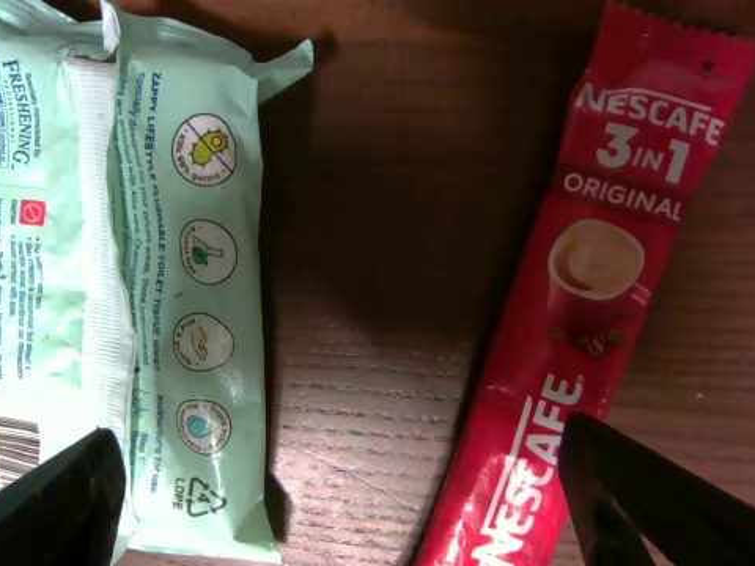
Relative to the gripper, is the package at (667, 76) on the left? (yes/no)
no
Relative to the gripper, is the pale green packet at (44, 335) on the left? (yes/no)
yes
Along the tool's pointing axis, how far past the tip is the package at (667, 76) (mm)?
39
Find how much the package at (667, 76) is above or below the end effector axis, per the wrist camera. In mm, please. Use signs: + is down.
-66
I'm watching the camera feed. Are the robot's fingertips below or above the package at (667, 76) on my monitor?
below
